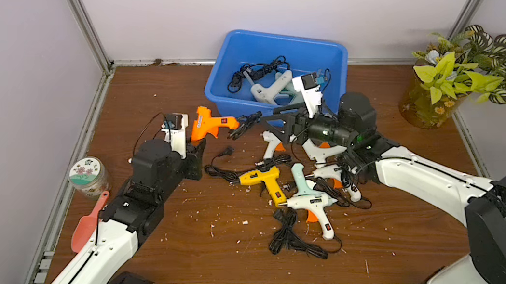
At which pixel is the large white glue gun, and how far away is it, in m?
(268, 94), 1.110 m
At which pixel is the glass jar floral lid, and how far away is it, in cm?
(88, 174), 88.1 cm
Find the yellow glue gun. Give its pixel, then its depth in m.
(269, 175), 0.941 m
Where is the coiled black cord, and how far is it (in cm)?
(287, 216), 87.0 cm
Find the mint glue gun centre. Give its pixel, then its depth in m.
(303, 187), 0.913 m
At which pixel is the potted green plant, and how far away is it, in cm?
(456, 70), 95.2 cm
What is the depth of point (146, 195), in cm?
61.5
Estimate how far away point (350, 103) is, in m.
0.660
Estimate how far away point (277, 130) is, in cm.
73.1
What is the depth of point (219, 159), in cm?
98.6
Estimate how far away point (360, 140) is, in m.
0.671
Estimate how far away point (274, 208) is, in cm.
90.2
